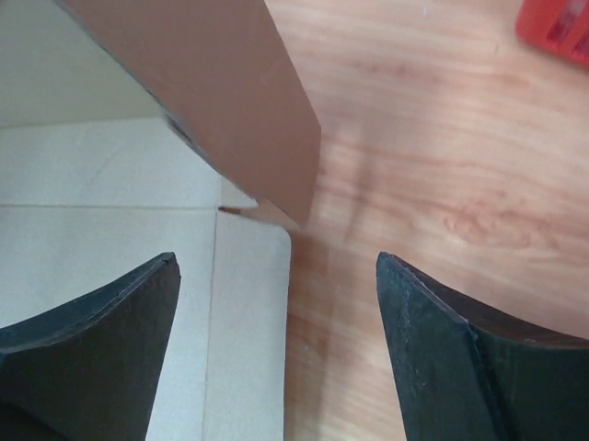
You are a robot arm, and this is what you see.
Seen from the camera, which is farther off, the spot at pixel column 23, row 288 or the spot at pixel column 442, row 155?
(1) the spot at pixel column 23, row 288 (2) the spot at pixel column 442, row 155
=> 1
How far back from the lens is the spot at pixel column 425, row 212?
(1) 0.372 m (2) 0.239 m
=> 2
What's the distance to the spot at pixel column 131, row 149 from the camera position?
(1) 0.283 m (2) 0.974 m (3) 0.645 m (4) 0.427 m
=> 1
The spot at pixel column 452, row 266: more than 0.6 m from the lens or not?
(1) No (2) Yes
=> 1
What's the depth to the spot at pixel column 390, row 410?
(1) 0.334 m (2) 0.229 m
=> 2
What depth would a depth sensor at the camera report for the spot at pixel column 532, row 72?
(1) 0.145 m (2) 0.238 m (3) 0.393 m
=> 2
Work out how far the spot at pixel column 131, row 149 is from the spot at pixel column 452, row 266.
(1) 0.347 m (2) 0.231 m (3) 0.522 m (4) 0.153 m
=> 2
